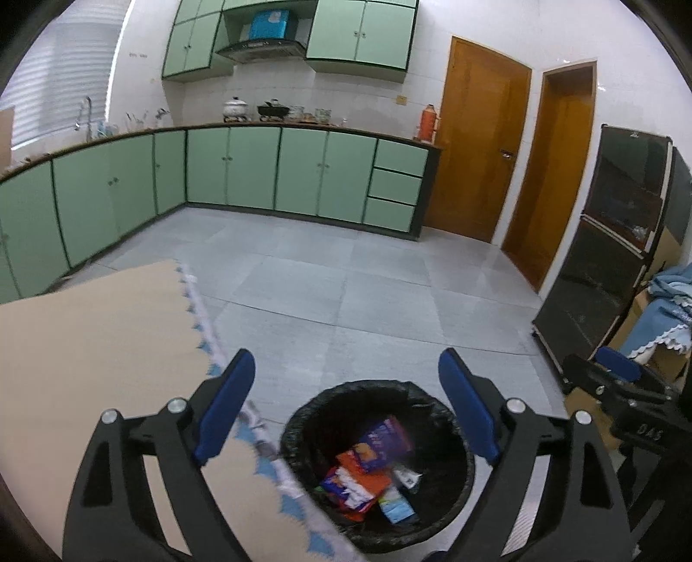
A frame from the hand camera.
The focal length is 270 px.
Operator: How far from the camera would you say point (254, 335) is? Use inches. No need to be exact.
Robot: 38 in
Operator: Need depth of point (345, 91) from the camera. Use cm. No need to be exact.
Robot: 198 cm
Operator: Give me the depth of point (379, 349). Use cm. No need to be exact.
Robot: 102 cm
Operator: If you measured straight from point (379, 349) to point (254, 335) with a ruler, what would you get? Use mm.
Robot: 490 mm
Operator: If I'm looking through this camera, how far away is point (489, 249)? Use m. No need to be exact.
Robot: 2.35 m
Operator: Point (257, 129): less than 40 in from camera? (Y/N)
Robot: N
